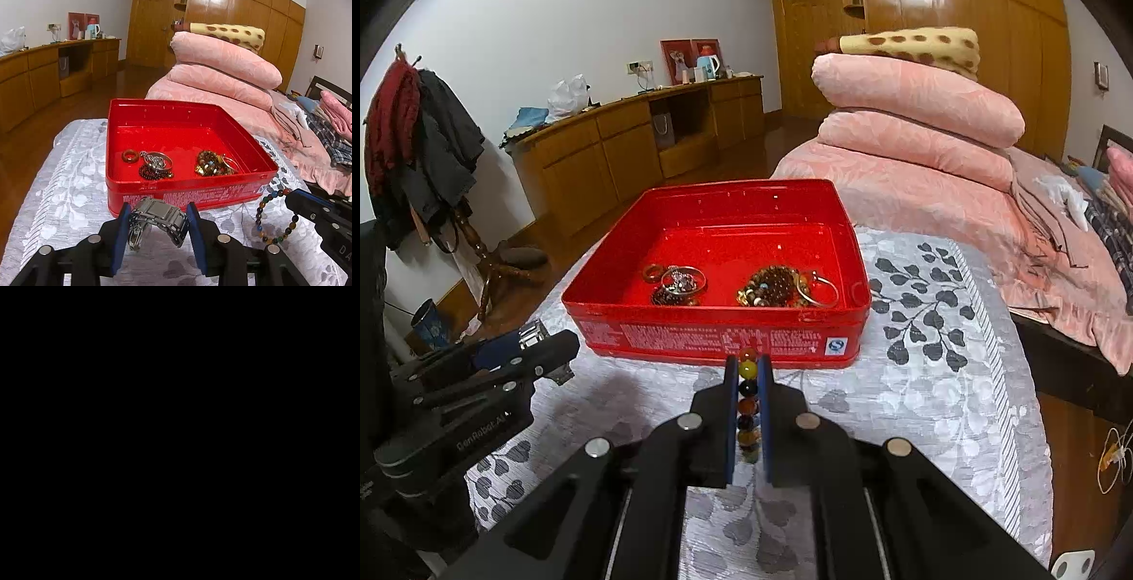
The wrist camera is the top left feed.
<question>Which one is more distant from the lens: the point at 214,118 or the metal watch near 159,215?</question>
<answer>the point at 214,118</answer>
<question>quick q: the point at 204,107 under 20cm from the cam? (yes/no)</question>
<answer>no</answer>
<question>I'm wondering how far the metal watch near 159,215 is from the point at 57,48. Give it in cm.</question>
<answer>~179.2cm</answer>
<question>In this picture, how far from the camera is the point at 89,109? Give it in cm.</question>
<answer>~140.5cm</answer>
<question>Pick the nearer of the point at 178,166 and the point at 67,178.</question>
<answer>the point at 67,178</answer>
